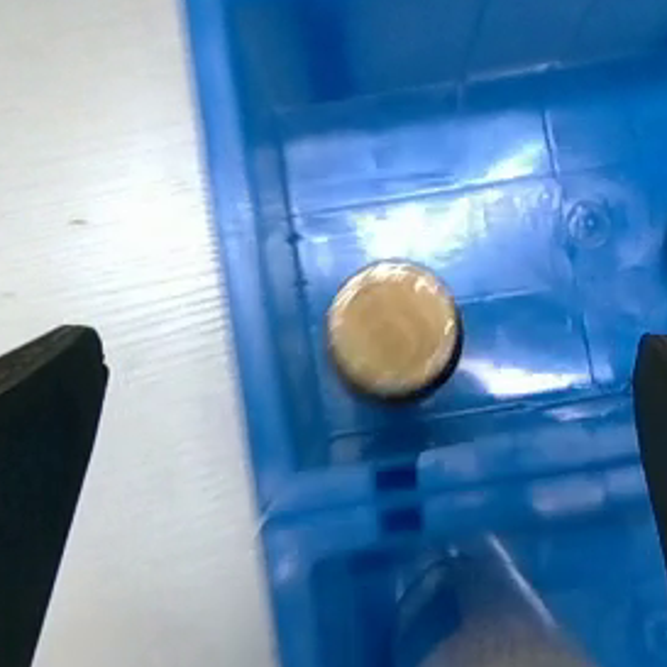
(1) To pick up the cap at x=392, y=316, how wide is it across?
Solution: About 2.8 centimetres, judging by the image.
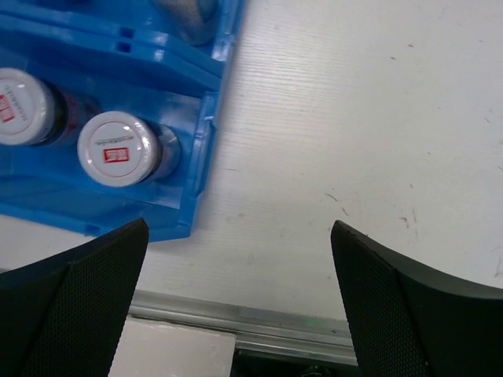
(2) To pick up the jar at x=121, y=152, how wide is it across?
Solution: About 5.6 centimetres, judging by the image.
